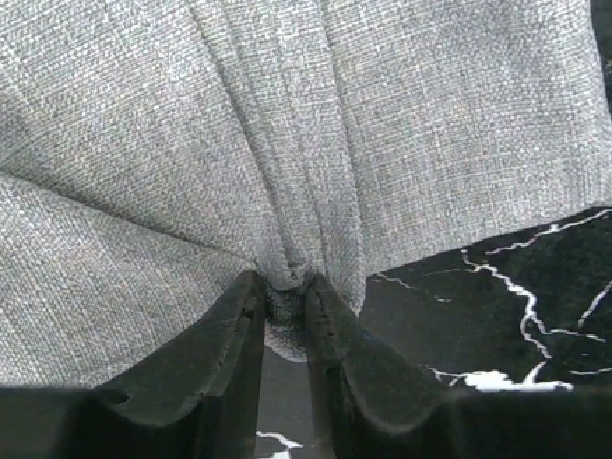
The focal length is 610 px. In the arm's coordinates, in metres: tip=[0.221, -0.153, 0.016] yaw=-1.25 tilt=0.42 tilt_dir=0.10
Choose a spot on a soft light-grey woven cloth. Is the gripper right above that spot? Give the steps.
Soft light-grey woven cloth: at (151, 79)
Going straight down, the gripper lands at: (281, 282)
Error right in the image ≈ -0.026 m
Error up in the image ≈ 0.051 m
Image right, in the arm's axes = (cos(yaw), sin(yaw)) = (cos(-1.25), sin(-1.25)) = (0.315, -0.949)
Image up, in the arm's axes = (-sin(yaw), cos(yaw)) = (0.949, 0.315)
Move = error right × image right + error up × image up = -0.026 × (0.315, -0.949) + 0.051 × (0.949, 0.315) = (0.040, 0.041) m
Goal = tip + move = (0.221, -0.153) + (0.040, 0.041) = (0.261, -0.112) m
Distance to move = √(0.040² + 0.041²) = 0.057 m
Lined up (within 0.02 m)? 0.057 ≥ 0.02, so no
